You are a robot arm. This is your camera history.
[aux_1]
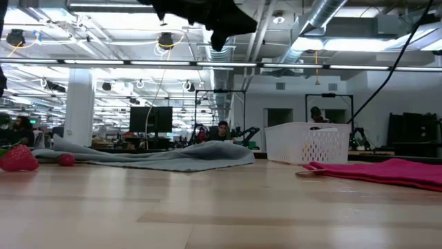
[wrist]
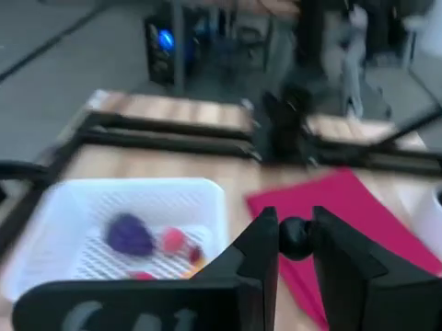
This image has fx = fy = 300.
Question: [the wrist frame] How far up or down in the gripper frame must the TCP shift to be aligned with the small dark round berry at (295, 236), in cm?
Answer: down 0.1

